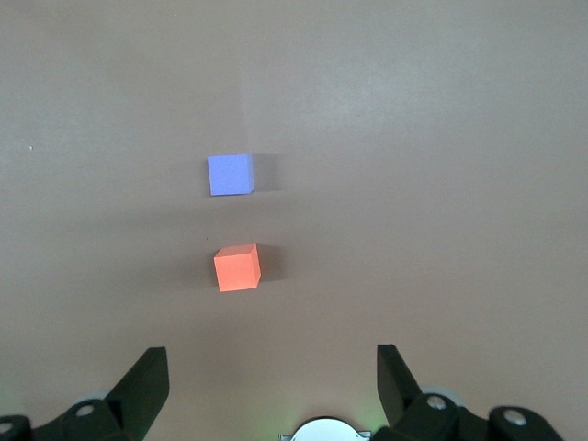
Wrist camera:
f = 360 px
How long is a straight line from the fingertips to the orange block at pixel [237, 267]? 42.0 centimeters
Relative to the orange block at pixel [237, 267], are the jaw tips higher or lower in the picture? Lower
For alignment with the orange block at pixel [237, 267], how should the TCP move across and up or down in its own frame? Left by 8.0 centimeters, then down by 6.2 centimeters
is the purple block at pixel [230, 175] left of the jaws Yes
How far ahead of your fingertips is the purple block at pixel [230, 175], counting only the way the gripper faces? 39.6 centimeters
